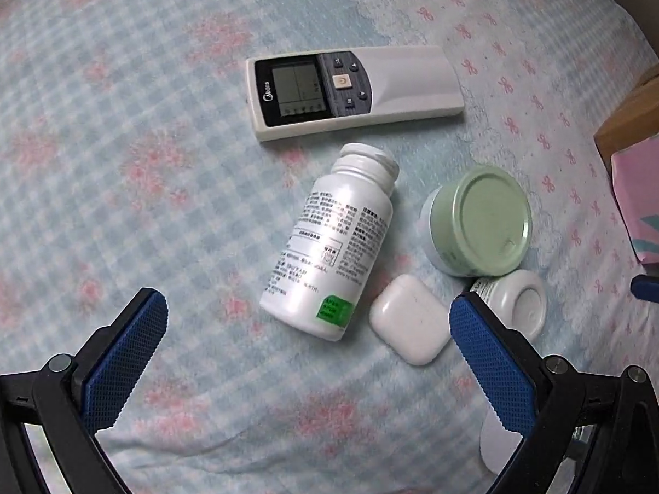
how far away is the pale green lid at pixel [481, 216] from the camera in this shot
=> Approximately 18.6 cm
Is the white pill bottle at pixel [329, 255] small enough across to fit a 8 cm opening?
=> Yes
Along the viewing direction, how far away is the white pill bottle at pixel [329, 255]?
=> Approximately 16.4 cm
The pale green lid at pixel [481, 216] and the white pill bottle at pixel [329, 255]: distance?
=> Approximately 9.8 cm
